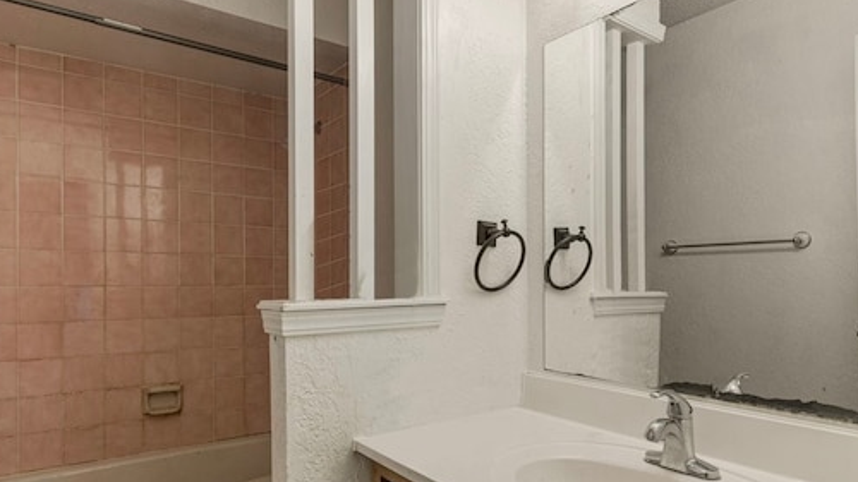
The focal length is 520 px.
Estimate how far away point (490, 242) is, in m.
1.406
